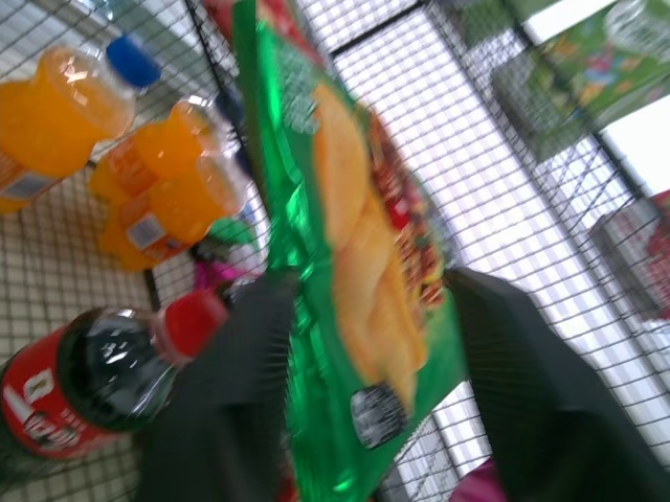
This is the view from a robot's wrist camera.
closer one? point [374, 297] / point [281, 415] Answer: point [281, 415]
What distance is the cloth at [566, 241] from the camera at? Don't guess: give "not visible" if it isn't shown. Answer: not visible
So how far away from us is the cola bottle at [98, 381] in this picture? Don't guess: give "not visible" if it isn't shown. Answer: 17.4 cm
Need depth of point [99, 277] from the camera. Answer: 33.6 cm
